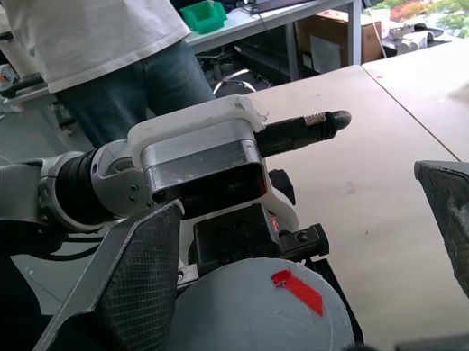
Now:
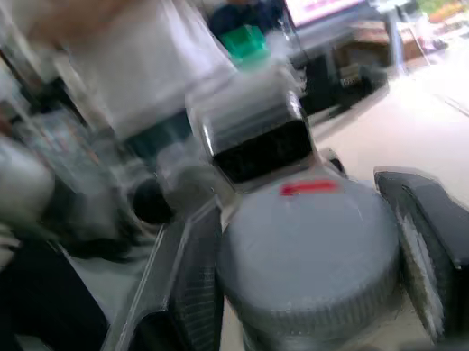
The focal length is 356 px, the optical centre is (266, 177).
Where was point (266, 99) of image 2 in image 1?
moved
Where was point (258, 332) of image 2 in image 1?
on the gripper
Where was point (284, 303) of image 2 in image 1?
moved
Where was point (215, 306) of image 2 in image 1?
on the gripper
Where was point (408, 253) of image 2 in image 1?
on the gripper
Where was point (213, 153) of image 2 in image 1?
moved
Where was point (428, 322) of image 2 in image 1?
on the gripper
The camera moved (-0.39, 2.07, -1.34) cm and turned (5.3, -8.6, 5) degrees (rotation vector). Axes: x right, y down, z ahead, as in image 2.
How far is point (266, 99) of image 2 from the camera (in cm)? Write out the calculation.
Match in image 1: it moved, so can't triangulate
Depth by eye ≈ 14.0 cm
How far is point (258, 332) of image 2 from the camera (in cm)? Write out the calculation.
Match in image 1: it moves with the camera, so can't triangulate
Depth by eye ≈ 7.8 cm
